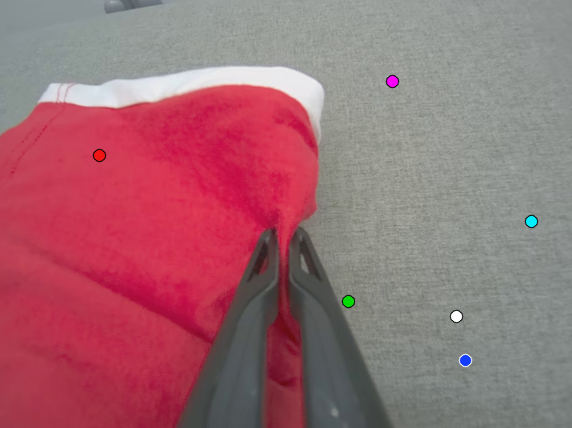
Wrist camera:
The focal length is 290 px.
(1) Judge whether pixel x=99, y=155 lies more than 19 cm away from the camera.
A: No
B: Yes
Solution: A
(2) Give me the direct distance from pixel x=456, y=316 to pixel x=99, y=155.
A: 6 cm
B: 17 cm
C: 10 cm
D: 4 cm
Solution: B
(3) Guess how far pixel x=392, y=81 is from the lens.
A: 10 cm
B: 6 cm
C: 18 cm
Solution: C
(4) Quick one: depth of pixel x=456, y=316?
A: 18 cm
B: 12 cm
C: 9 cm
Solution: B
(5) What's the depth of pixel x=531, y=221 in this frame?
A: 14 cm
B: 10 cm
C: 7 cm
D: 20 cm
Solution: A
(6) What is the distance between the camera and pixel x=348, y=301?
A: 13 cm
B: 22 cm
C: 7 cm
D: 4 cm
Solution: A
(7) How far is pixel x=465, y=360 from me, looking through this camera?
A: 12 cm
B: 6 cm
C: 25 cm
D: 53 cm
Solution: A
